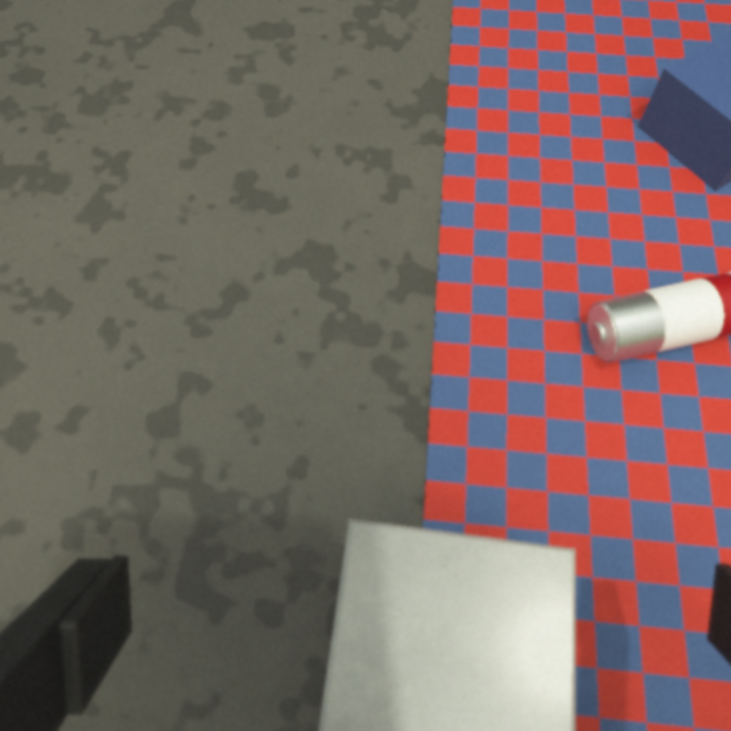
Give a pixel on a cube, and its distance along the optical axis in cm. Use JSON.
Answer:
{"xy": [453, 665], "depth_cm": 10.1}

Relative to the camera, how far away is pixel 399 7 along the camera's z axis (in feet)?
0.752

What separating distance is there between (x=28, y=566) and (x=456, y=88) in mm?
169

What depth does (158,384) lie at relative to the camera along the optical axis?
164mm

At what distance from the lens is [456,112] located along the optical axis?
0.205 m

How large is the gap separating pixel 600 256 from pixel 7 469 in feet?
0.492

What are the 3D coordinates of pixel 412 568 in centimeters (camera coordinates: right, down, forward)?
(0.7, 3.1, 10.8)

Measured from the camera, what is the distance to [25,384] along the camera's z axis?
0.538 ft

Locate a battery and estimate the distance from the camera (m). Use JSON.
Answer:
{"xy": [699, 310], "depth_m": 0.158}

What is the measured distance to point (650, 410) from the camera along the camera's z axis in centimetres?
16.1

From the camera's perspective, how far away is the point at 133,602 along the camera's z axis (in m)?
0.141

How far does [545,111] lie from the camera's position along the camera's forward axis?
0.676 ft

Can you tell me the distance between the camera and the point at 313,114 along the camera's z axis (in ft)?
0.677

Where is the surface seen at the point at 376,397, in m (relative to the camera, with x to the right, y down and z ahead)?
(0.003, 0.008, 0.163)

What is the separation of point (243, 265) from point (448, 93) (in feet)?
0.267

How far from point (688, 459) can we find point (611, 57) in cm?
12.8
